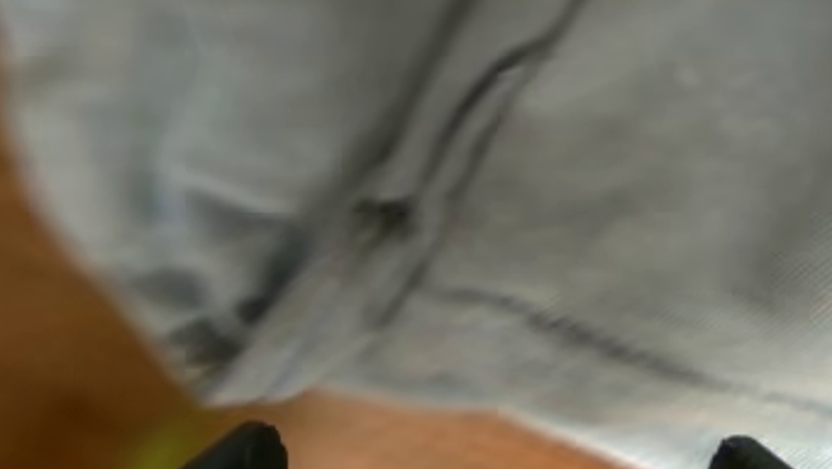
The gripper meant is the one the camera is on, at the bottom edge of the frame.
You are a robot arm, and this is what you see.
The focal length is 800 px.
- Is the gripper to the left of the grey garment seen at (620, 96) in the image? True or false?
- True.
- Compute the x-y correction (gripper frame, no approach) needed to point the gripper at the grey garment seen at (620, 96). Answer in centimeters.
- 1.7 cm right; 3.7 cm up.
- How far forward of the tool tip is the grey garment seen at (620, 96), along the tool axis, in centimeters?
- 2.8 cm.
